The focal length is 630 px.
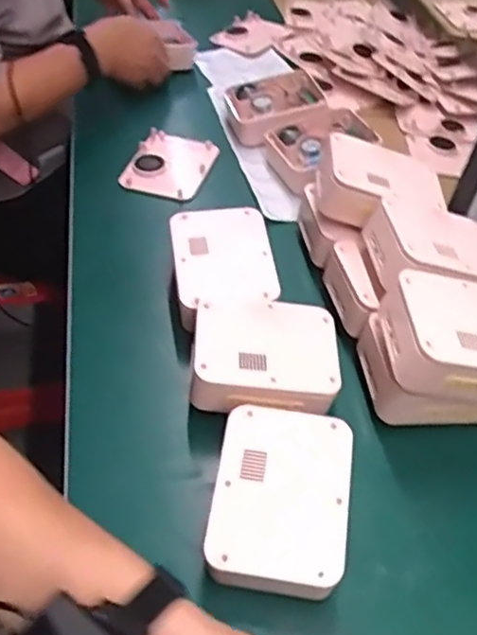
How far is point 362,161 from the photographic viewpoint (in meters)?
0.653

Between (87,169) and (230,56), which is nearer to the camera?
(87,169)

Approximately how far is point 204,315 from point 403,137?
0.474 metres

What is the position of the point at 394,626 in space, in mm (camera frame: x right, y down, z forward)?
(112, 222, 454)

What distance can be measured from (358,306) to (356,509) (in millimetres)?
190

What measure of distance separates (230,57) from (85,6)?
12.39 inches

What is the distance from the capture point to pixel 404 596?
1.537ft

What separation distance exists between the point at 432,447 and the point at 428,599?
0.428ft

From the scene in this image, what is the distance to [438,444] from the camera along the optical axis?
55.5 centimetres

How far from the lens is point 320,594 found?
17.42 inches

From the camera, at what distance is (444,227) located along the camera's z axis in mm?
608

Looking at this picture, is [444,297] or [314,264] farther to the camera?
[314,264]

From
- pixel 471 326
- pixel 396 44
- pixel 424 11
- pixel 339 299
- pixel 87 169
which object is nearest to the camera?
pixel 471 326

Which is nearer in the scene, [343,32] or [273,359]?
[273,359]

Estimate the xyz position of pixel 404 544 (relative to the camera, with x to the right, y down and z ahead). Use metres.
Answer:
(0.130, 0.178, 0.495)

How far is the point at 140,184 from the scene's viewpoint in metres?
0.796

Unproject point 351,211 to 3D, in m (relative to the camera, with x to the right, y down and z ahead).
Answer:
(0.114, -0.106, 0.632)

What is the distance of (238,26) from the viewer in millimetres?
1075

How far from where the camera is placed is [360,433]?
0.547 m

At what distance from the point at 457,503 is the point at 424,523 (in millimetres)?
37

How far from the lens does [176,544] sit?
500mm

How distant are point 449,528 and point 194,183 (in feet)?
1.657

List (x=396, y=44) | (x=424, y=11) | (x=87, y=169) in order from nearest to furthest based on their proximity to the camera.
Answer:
(x=87, y=169)
(x=396, y=44)
(x=424, y=11)
